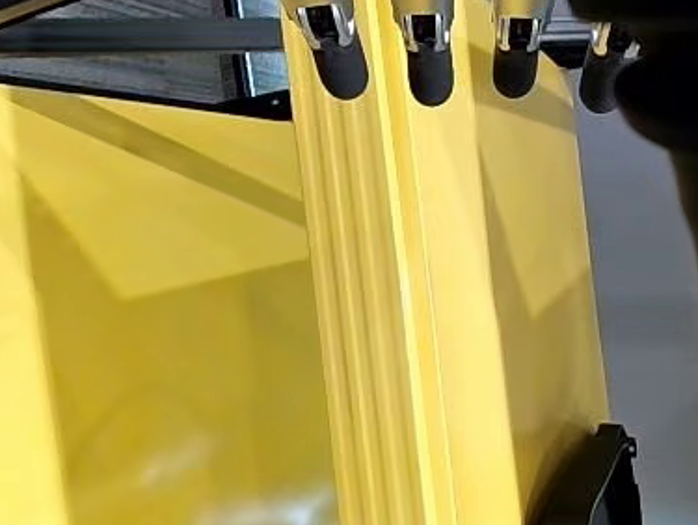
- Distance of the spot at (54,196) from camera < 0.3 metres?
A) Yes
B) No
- B)
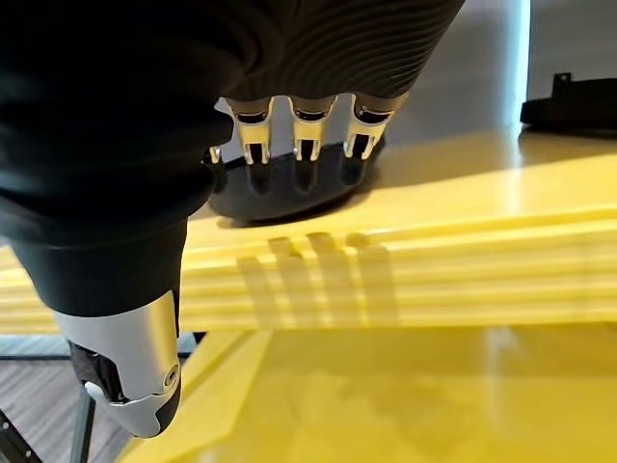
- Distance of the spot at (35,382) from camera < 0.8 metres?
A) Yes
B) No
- B)
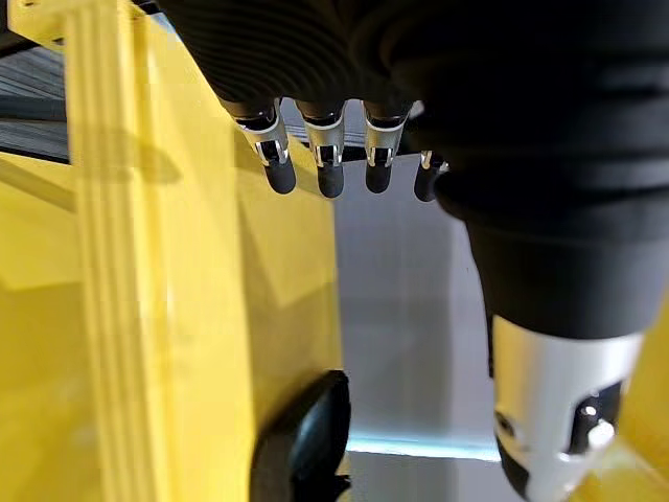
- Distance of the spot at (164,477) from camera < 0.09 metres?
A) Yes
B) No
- B)
